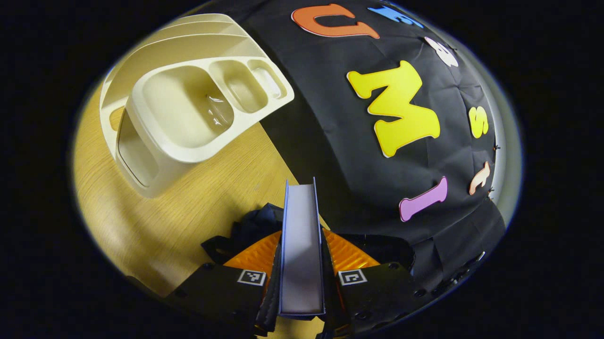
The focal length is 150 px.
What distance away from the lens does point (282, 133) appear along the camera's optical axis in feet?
1.564

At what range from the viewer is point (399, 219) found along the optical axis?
20.38 inches

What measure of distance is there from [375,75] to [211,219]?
60.5cm

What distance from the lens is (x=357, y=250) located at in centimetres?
9.7

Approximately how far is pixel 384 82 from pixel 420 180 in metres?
0.434

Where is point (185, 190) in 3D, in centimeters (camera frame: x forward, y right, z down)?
(17.2, -17.1, 3.2)

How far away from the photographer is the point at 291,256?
4.13 inches

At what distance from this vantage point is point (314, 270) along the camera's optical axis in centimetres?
9.3

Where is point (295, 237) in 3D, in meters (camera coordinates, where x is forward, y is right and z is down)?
(0.123, -0.005, 0.067)

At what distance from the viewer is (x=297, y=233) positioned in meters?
0.126

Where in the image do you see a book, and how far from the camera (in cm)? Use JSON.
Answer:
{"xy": [302, 245], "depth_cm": 11.5}

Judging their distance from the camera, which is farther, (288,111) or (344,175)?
(344,175)

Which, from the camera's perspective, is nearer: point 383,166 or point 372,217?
point 383,166

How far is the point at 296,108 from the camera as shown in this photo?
42.2 centimetres

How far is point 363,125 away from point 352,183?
0.767 feet

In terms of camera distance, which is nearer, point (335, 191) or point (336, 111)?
point (336, 111)

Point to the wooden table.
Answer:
(155,225)

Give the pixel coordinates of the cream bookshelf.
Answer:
(188, 108)

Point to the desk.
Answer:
(141,211)

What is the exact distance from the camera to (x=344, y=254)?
0.307 ft

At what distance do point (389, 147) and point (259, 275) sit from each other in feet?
1.727
